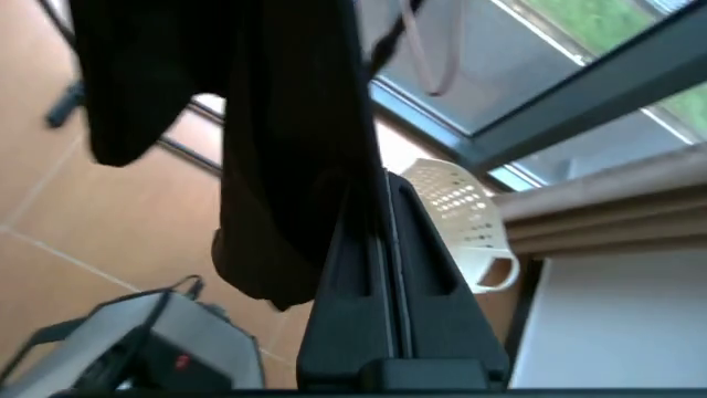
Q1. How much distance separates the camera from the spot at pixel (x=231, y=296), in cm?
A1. 112.2 centimetres from the camera.

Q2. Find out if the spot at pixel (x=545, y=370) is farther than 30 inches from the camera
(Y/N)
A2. Y

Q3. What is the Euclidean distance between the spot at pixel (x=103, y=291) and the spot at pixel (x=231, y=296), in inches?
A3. About 14.2 inches apart.

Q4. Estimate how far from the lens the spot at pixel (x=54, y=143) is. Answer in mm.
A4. 1075 millimetres or so.

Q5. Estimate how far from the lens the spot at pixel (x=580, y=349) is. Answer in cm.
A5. Looks like 110.3 centimetres.

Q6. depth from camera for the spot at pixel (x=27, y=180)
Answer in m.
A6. I'd say 1.034 metres.

